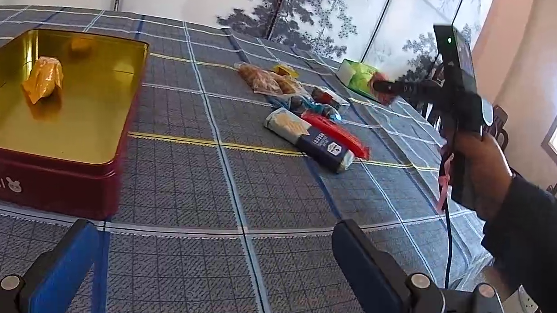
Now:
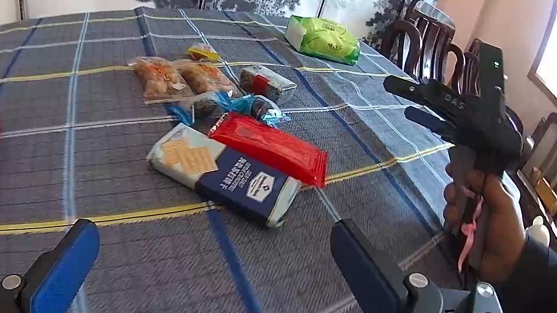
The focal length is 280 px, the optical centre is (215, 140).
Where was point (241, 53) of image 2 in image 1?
[307, 79]
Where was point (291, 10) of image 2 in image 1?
[338, 57]
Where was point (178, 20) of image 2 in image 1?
[257, 45]
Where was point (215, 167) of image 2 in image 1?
[308, 133]
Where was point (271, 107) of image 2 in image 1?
[335, 112]
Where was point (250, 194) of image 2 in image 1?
[329, 150]
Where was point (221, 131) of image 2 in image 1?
[307, 116]
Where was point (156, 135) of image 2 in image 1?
[265, 111]
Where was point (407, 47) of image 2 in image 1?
[431, 104]
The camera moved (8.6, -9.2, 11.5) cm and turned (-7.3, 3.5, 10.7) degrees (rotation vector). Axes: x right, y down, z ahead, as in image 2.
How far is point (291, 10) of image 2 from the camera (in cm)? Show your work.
Match in image 1: (338, 57)
Lens distortion: too large to triangulate
Estimated depth ≈ 87.9 cm
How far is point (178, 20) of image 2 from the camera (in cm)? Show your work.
Match in image 1: (257, 45)
Lens distortion: too large to triangulate
Estimated depth ≈ 52.3 cm
